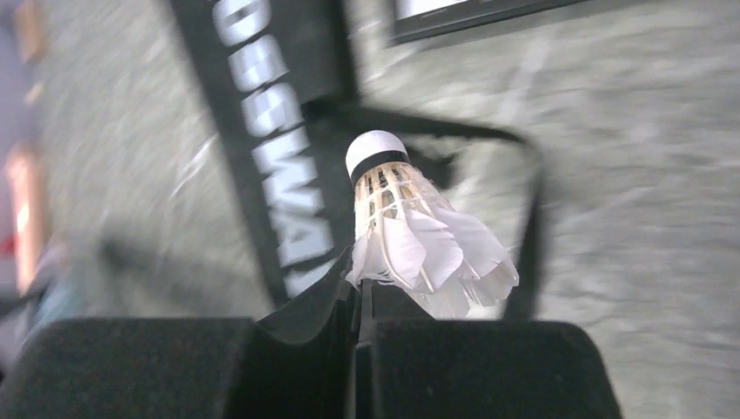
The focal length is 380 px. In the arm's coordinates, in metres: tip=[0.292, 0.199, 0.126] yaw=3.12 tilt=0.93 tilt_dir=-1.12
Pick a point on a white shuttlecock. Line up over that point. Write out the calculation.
White shuttlecock: pixel (428, 250)
Where the gripper would land: (462, 224)
Gap right in the picture ≈ 0.028 m (as if seen from straight overhead; perspective puts the point's pixel left of the landing spot)
Gap up in the picture ≈ 0.004 m
Picture right, in the arm's axes = (cos(yaw), sin(yaw)) = (cos(3.12), sin(3.12)) = (-1.000, 0.022)
Picture up, in the arm's axes = (-sin(yaw), cos(yaw)) = (-0.022, -1.000)
Move = gap right * picture right + gap up * picture up = 0.028 * (-1.000, 0.022) + 0.004 * (-0.022, -1.000) = (-0.028, -0.003) m
Target = tip + move = (0.292, 0.199) + (-0.028, -0.003) = (0.264, 0.196) m
Length of the move = sqrt((-0.028)^2 + (-0.003)^2) = 0.028 m
Lined up to begin with (within 0.02 m)? 0.028 >= 0.02, so no
